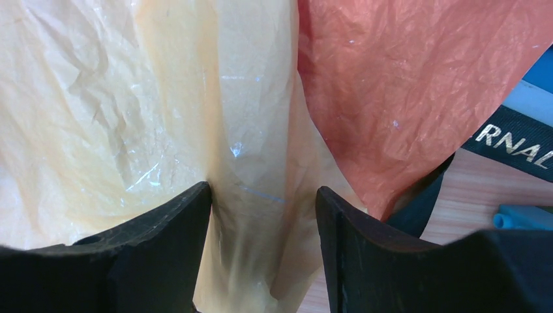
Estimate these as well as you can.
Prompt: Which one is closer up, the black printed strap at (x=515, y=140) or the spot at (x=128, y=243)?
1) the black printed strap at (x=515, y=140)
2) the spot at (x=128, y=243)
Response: 2

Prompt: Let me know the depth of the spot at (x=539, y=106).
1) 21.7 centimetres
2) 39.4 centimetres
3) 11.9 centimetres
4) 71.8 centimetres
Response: 3

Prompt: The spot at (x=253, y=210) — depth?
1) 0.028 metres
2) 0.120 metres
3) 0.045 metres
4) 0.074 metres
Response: 2

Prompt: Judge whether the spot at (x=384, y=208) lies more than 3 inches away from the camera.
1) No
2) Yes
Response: 2

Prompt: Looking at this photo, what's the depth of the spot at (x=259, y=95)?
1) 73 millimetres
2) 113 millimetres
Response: 2

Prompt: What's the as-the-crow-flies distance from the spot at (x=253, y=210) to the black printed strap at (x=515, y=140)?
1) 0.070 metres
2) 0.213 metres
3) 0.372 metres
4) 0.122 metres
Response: 4

